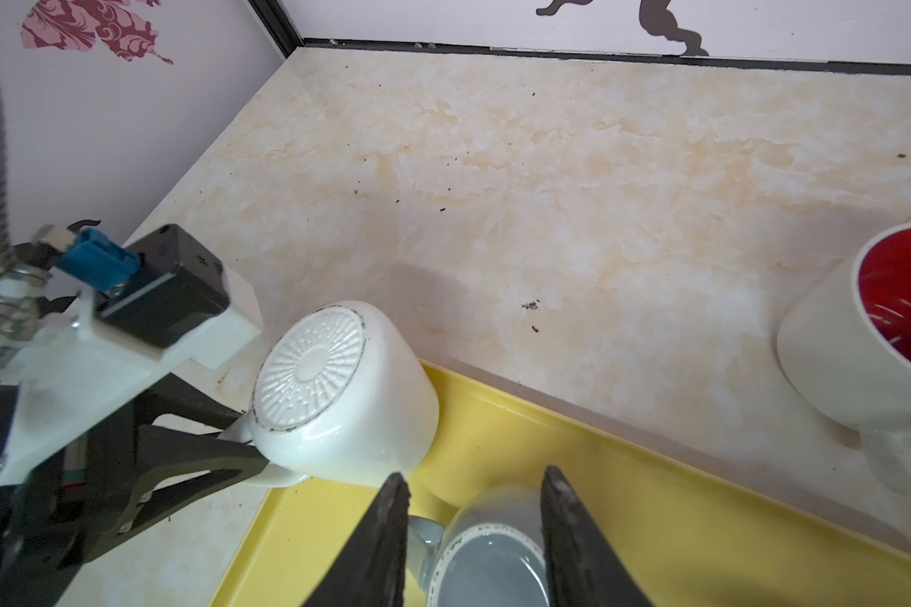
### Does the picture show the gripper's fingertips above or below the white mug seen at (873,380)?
below

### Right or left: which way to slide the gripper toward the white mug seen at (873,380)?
right

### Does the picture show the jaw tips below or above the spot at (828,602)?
above

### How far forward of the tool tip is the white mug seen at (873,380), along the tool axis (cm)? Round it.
7 centimeters

